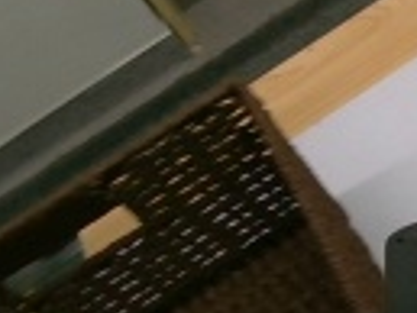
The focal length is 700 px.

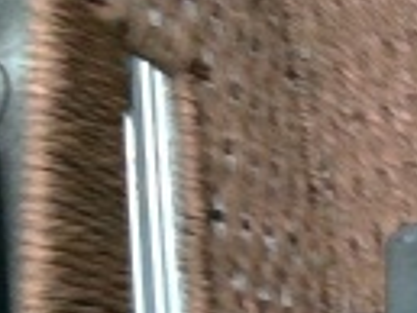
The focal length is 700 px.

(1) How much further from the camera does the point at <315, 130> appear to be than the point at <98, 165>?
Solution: by 8.9 cm
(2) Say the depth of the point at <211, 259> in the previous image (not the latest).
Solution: About 43.9 cm from the camera.
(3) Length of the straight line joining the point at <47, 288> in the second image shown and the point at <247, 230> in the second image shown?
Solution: Close to 7.5 cm.
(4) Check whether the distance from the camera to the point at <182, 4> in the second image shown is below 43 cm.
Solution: yes
